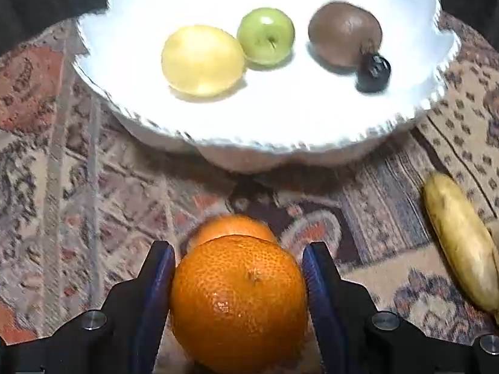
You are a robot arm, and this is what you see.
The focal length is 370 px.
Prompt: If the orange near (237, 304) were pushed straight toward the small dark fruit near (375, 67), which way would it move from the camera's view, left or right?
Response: Right

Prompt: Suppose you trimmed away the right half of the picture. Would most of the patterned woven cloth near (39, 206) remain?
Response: Yes

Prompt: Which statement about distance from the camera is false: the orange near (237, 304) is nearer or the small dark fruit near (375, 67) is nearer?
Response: The small dark fruit is nearer

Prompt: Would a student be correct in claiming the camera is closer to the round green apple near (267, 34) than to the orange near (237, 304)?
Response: No

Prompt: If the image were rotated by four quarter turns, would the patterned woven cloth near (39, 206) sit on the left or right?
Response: Left

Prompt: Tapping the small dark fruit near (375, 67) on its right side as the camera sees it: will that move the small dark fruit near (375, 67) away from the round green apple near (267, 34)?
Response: No

